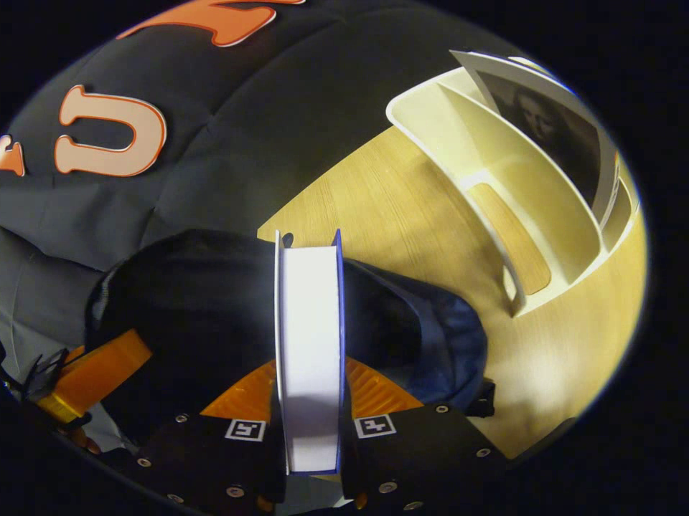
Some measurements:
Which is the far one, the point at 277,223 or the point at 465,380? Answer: point at 277,223
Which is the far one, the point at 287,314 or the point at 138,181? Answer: point at 138,181
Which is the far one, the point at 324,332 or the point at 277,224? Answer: point at 277,224
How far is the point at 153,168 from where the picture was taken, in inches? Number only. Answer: 13.3
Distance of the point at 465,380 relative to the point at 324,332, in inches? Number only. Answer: 8.5
